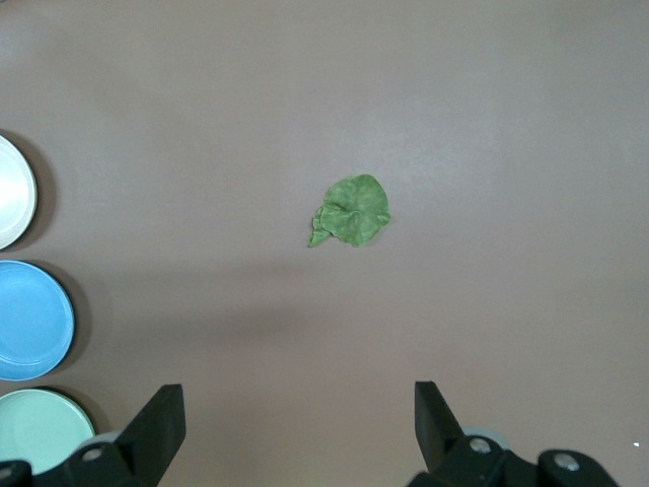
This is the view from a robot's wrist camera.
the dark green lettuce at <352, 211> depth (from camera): 615 millimeters
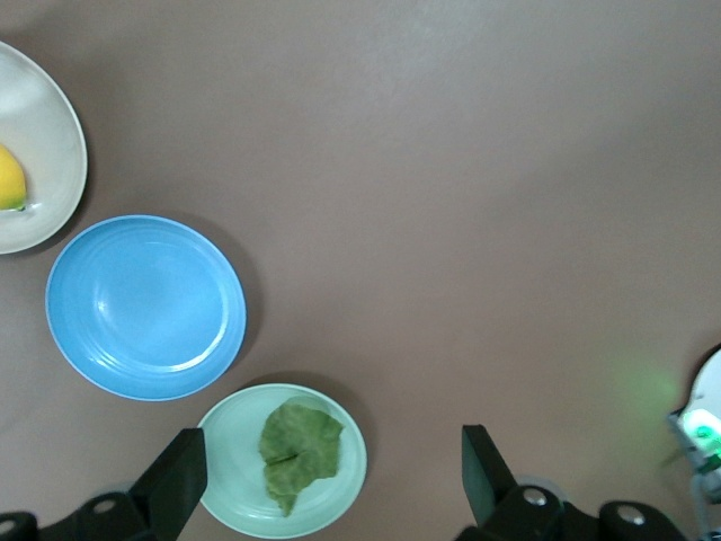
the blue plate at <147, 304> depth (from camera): 455 millimeters
